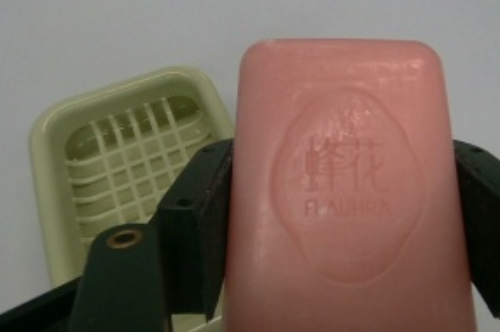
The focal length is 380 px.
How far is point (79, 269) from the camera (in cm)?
14.5
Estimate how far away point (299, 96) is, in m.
0.09
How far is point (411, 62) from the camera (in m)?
0.09
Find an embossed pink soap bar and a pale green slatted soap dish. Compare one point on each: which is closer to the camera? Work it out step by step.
Embossed pink soap bar: pixel (350, 198), depth ≈ 7.8 cm
Pale green slatted soap dish: pixel (131, 163), depth ≈ 17.9 cm
Compare the depths: 7.8 < 17.9
Closer: embossed pink soap bar
